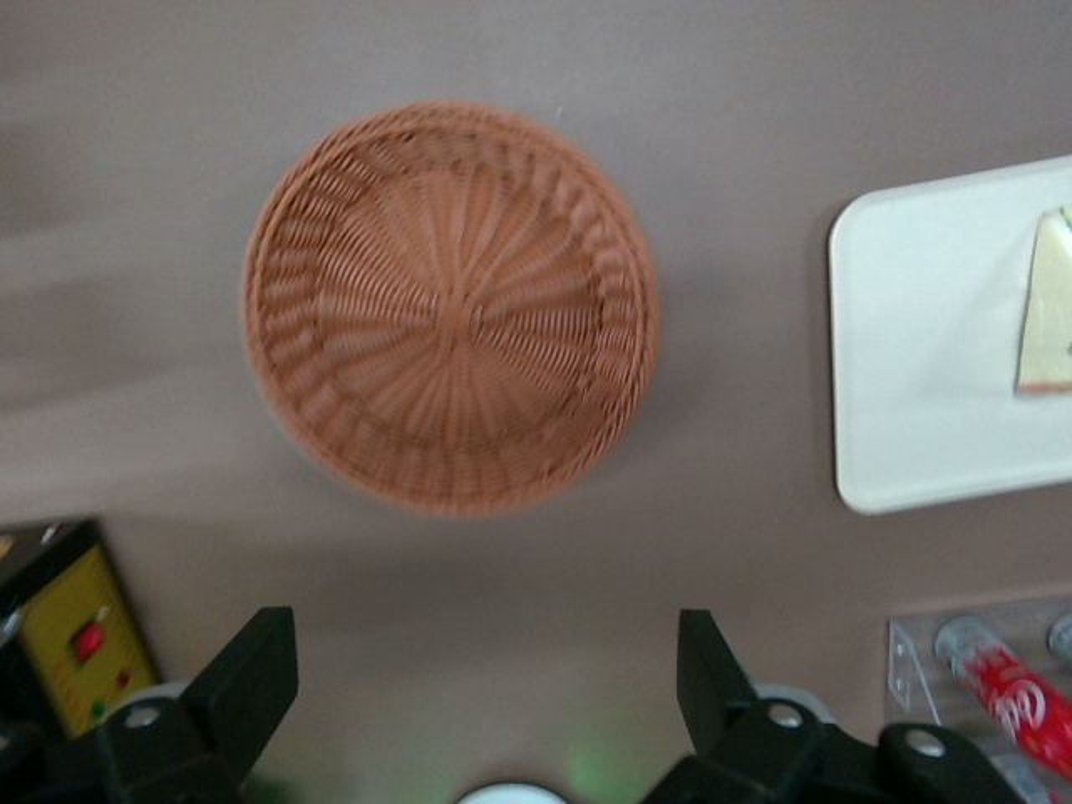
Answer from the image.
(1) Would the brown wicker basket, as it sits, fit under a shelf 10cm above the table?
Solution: Yes
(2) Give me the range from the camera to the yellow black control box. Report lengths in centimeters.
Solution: 51.5cm
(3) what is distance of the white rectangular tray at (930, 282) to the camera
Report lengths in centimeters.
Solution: 50.2cm
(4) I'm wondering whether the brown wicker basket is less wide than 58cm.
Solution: Yes
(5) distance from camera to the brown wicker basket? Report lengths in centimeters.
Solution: 49.3cm
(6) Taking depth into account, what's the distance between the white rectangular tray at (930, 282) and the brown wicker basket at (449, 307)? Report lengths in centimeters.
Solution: 37.3cm
